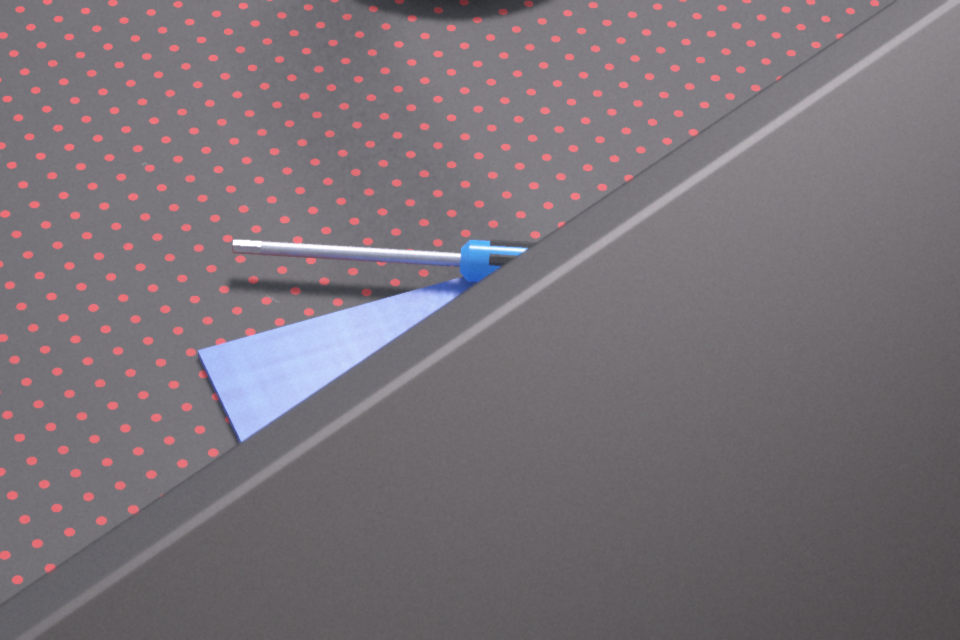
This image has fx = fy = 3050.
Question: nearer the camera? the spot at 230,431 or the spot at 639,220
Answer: the spot at 639,220

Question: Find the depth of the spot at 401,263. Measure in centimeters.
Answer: around 106.6 centimeters

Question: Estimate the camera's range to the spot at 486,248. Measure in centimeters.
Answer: around 106.0 centimeters

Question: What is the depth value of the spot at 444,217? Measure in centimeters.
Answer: around 109.5 centimeters

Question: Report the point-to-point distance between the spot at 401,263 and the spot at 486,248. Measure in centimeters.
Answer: around 3.1 centimeters

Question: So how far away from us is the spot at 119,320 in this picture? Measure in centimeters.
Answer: around 105.5 centimeters

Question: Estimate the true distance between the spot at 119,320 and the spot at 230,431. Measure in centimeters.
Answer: around 6.4 centimeters

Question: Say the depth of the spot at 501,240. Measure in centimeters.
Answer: around 106.3 centimeters

